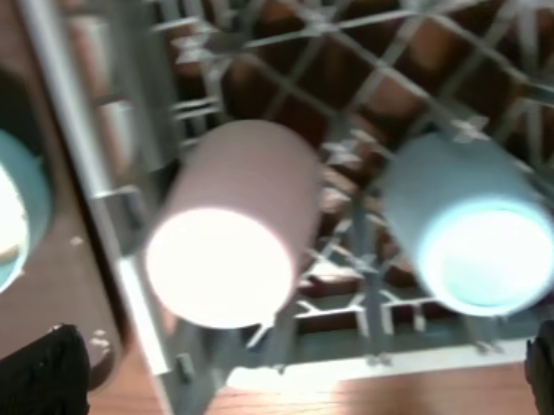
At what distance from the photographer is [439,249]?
18.7cm

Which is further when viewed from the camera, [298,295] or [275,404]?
[275,404]

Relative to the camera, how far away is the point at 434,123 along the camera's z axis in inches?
10.53

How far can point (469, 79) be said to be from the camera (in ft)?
0.860

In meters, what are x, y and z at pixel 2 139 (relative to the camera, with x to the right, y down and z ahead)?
(-0.170, -0.042, 0.300)

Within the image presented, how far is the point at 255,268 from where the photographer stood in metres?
0.181

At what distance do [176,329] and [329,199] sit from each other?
4.74 inches

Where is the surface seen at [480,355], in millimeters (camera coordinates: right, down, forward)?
(128, 94, 296)

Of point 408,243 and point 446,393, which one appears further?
point 446,393

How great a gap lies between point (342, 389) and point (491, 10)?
270 millimetres

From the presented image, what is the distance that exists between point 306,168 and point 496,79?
5.04 inches

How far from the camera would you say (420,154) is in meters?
0.239

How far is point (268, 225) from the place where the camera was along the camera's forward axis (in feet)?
0.587

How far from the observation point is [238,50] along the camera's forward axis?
0.255 metres

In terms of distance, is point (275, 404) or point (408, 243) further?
point (275, 404)

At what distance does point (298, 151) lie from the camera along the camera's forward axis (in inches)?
9.00

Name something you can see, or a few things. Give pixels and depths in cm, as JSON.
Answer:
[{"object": "pink cup", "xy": [228, 222], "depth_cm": 17.6}, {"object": "light blue cup", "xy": [480, 244], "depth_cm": 18.3}]
